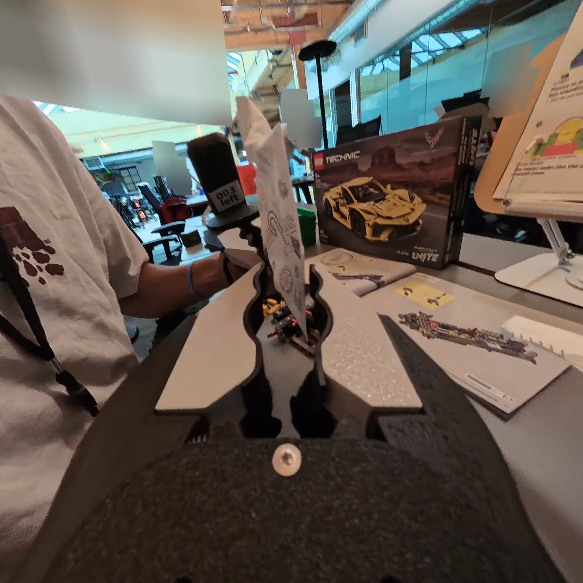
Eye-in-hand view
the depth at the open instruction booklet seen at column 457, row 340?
31.9 cm
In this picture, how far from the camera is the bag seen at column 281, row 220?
11.9 cm
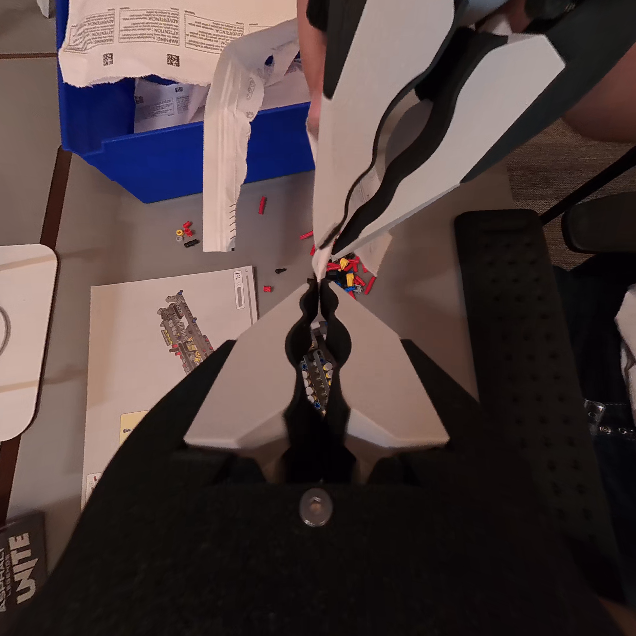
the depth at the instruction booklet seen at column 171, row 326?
31.7 cm
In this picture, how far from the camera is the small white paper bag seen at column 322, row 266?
14.4 cm
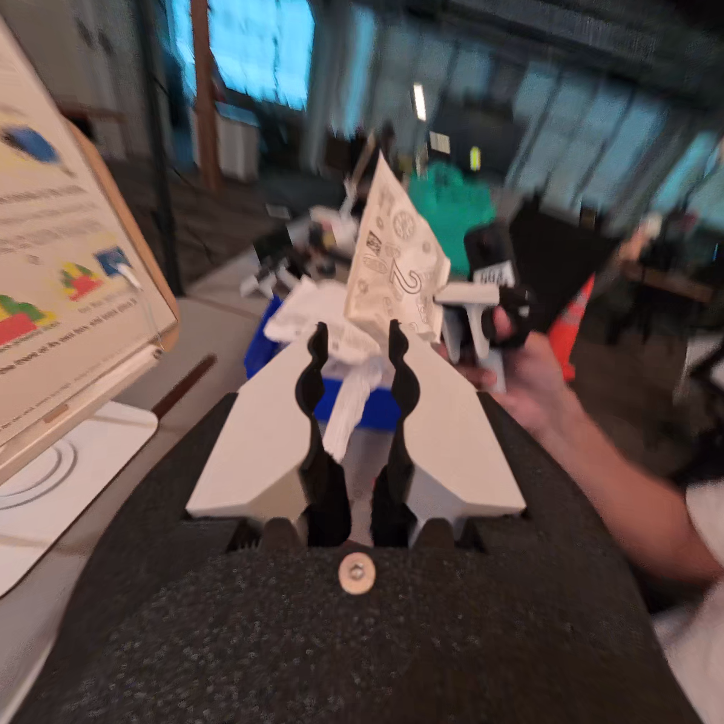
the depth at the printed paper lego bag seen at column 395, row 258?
17.9 cm
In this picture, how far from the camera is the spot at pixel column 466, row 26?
448.8 cm
